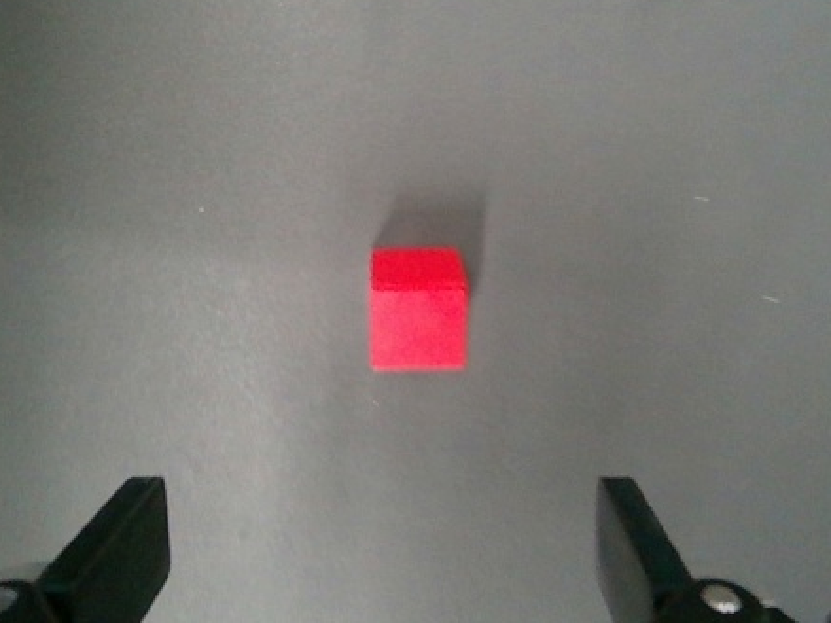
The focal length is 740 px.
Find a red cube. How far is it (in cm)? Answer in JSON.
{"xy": [417, 283], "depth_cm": 26.4}
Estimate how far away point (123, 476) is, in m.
0.315
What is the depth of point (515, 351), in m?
0.313
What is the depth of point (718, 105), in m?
0.289
